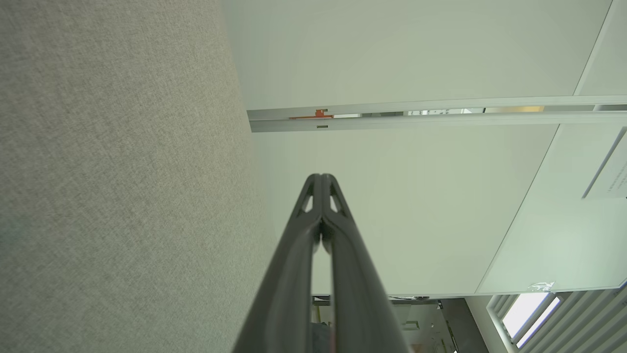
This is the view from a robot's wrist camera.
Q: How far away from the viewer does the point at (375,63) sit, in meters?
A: Roughly 0.655 m.
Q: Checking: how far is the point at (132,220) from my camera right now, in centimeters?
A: Depth: 17.2 cm.
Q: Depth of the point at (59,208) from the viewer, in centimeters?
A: The depth is 12.5 cm.
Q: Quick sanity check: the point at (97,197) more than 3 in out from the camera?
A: yes
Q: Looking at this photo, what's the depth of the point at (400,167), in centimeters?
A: Depth: 83.7 cm.
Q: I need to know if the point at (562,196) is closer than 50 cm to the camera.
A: no
